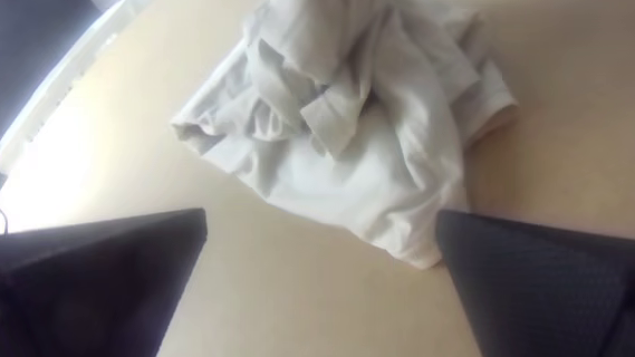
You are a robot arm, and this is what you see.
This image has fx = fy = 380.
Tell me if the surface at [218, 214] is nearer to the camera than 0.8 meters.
Yes
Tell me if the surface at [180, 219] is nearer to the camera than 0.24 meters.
Yes
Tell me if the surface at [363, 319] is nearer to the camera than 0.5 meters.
Yes
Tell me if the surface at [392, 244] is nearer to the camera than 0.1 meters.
No
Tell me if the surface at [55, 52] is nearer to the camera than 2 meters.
Yes
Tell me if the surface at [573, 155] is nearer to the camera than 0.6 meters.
Yes
